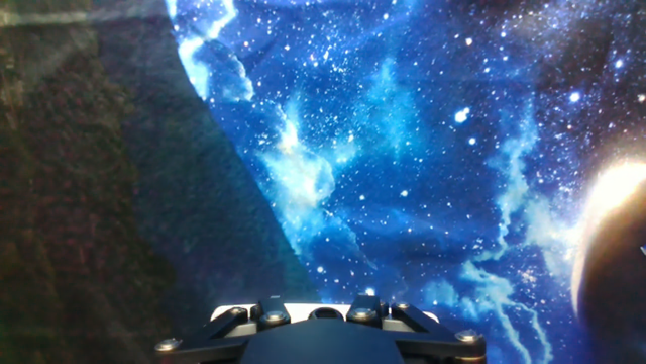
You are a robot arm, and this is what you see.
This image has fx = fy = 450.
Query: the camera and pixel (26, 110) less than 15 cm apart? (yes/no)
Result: No
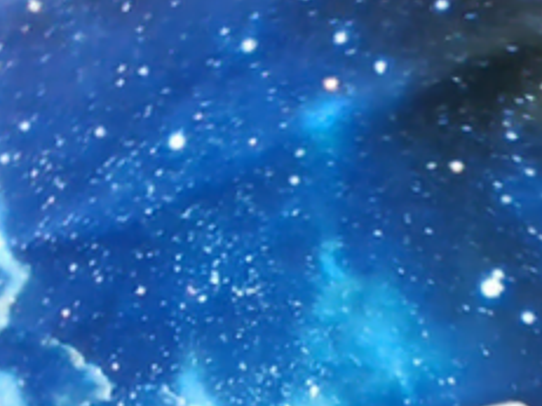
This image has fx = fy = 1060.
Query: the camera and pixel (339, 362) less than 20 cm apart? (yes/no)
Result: No
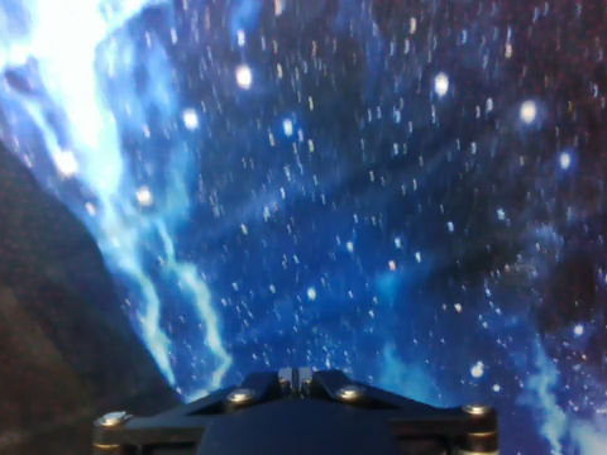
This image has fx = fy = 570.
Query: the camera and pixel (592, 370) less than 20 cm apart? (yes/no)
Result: No
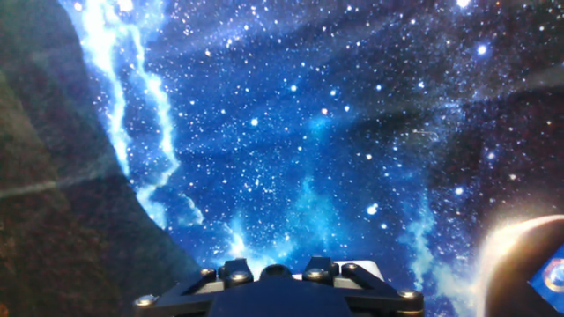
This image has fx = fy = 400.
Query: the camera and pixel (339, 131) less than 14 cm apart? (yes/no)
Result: No
